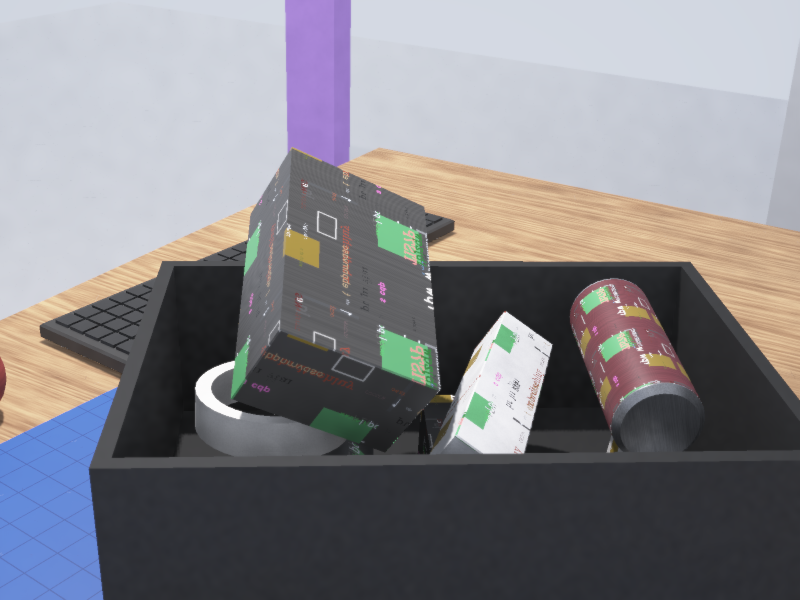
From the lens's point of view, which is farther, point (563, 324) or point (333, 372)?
point (563, 324)

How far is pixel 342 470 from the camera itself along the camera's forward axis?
530 millimetres

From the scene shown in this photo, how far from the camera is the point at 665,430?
23.70 inches

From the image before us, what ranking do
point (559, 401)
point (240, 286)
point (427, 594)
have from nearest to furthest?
point (427, 594), point (240, 286), point (559, 401)

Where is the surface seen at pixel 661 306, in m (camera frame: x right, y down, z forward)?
(0.192, 0.005, 0.786)

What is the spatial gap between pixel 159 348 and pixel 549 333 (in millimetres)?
284

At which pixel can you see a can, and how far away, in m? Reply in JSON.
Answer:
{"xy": [635, 369], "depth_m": 0.609}

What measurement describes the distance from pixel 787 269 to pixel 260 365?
70.9 cm

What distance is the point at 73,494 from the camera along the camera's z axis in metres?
0.70

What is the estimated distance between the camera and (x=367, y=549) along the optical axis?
552mm

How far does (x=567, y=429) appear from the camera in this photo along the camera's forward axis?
0.79 meters

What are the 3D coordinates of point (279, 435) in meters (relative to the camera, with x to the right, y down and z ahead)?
(-0.068, 0.076, 0.601)

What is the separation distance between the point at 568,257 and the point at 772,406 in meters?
0.50

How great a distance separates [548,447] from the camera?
766mm

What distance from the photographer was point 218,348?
0.78 m

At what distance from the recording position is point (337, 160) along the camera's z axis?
2.38m

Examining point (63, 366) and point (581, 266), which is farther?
point (63, 366)

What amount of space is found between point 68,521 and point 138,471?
18.3 cm
